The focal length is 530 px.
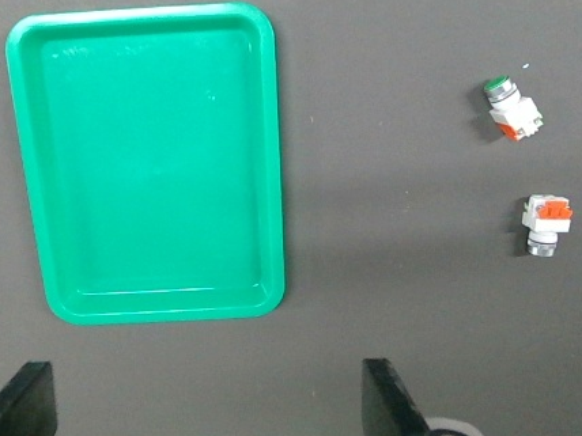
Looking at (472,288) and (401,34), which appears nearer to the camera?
(401,34)

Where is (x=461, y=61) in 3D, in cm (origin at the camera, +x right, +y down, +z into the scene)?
(17.5, -16.2, 55.3)

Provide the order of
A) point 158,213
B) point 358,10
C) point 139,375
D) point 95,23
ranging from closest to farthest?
point 95,23
point 358,10
point 158,213
point 139,375

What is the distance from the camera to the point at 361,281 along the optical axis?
616 mm

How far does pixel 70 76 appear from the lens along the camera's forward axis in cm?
52.1

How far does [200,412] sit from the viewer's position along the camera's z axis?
0.651m

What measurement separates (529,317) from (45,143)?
0.581m

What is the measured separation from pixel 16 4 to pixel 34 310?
33.8cm

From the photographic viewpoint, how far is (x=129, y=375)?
629 millimetres

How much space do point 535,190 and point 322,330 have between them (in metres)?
0.284

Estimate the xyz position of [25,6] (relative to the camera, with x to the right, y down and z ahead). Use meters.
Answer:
(-0.267, -0.213, 0.498)

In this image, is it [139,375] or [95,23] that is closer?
[95,23]

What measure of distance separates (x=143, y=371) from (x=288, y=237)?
243 mm

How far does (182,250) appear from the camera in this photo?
1.923 feet

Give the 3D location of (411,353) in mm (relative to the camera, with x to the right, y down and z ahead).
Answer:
(142, 161, 648)

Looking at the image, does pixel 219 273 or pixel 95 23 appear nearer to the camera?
pixel 95 23

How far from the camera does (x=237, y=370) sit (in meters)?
0.637

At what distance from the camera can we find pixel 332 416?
666 millimetres

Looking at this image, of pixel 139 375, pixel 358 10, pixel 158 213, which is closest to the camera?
pixel 358 10

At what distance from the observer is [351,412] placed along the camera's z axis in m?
0.666

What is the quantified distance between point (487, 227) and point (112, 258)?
42.3 centimetres

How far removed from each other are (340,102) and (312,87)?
34 mm

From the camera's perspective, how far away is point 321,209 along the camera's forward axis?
23.08 inches
